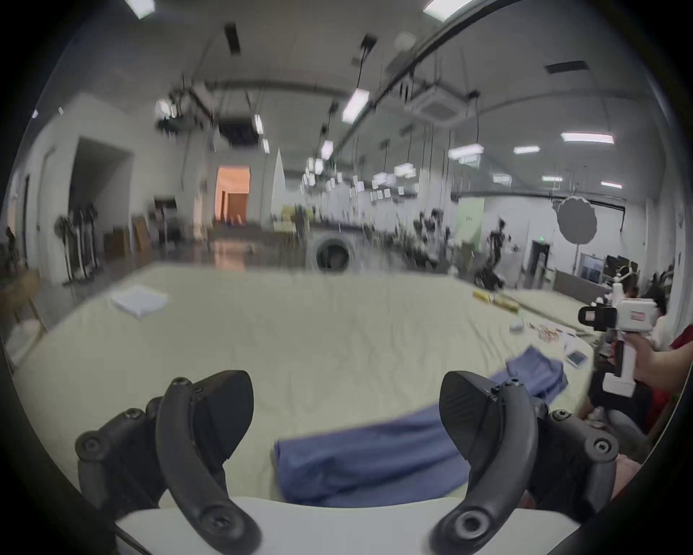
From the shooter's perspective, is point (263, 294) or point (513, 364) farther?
point (263, 294)

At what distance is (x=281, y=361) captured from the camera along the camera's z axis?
39.3 cm

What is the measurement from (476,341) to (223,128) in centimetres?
658.7

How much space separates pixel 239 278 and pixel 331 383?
0.704 m

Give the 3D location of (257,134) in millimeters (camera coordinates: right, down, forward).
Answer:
(-2737, -4368, 4841)

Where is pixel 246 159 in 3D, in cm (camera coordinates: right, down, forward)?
(-328.4, -387.7, 542.3)

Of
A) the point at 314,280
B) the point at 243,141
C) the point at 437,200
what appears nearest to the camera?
the point at 314,280

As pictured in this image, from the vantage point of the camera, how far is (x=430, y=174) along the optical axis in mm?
6551

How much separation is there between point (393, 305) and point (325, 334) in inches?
13.57

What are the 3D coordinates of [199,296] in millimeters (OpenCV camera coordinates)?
(-514, 65, 589)

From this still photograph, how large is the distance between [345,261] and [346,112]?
388.0cm

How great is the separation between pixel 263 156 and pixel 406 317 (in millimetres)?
7033

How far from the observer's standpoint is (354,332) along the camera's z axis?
0.550 m

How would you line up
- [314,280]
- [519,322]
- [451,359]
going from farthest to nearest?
1. [314,280]
2. [519,322]
3. [451,359]

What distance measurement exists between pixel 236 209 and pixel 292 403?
7.004m

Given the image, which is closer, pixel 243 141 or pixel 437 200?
pixel 243 141

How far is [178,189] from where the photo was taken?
14.360 ft

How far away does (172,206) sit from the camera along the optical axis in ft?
12.976

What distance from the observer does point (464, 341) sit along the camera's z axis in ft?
1.786

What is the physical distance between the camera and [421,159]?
686.4 centimetres

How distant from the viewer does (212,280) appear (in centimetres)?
76.3

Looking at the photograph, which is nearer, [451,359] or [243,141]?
[451,359]

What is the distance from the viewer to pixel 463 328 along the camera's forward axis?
24.81 inches
